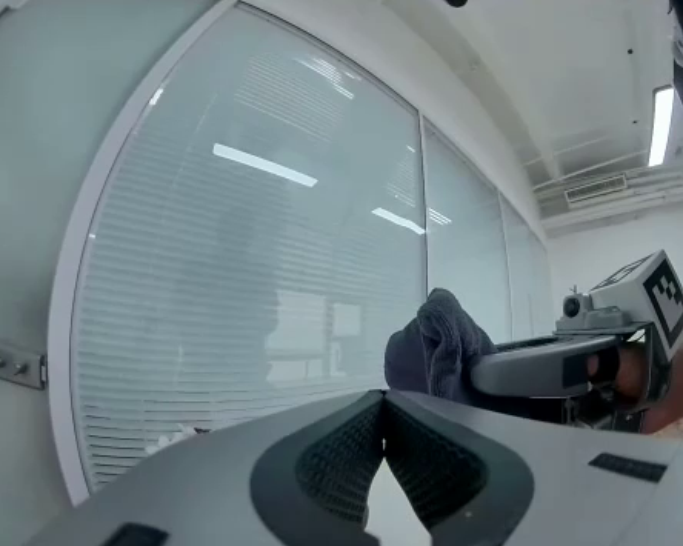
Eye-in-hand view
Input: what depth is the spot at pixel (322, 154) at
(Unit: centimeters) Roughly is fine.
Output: 73 centimeters.
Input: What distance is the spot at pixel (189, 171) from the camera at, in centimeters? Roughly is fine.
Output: Around 51 centimeters.
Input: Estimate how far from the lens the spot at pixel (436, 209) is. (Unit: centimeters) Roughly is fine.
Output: It's roughly 103 centimeters from the lens.
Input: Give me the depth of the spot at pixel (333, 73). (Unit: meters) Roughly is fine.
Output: The depth is 0.80 meters.
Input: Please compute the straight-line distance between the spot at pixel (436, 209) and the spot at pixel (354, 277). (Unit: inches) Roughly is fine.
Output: roughly 24 inches
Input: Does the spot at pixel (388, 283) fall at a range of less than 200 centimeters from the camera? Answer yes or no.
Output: yes
